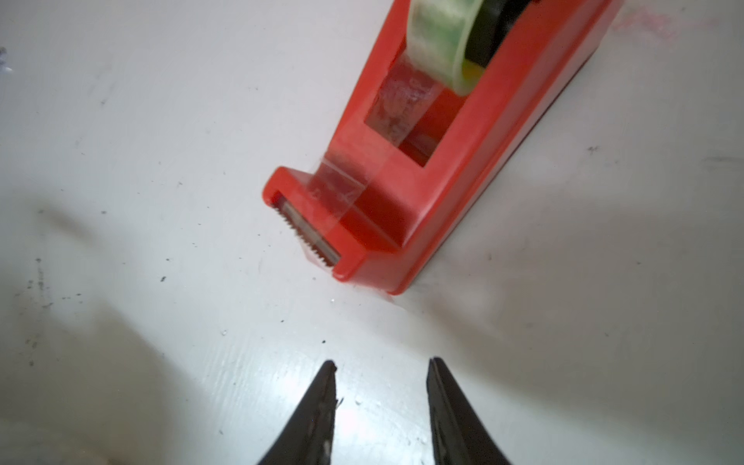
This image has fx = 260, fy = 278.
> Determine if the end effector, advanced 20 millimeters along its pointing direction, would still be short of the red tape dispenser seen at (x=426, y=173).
yes
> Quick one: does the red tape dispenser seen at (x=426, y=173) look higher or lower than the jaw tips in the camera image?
The red tape dispenser seen at (x=426, y=173) is higher in the camera image.
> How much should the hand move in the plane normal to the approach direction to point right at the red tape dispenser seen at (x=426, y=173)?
To line the gripper up with the red tape dispenser seen at (x=426, y=173) in its own frame, it should move 0.7 inches to the right and 2.5 inches up.
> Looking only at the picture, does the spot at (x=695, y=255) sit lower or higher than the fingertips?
In the picture, the spot at (x=695, y=255) appears higher than the fingertips.
